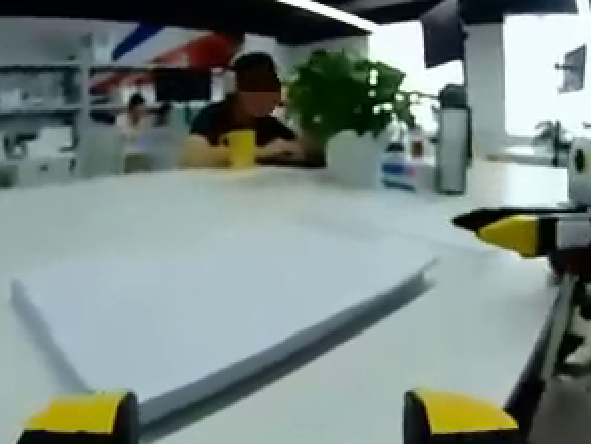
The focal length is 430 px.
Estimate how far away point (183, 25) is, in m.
5.62
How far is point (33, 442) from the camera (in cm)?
7.3
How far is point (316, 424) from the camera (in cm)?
17.9
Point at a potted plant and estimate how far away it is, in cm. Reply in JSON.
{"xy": [346, 99], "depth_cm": 91.6}
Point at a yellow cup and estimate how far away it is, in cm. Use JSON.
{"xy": [242, 147], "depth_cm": 135.6}
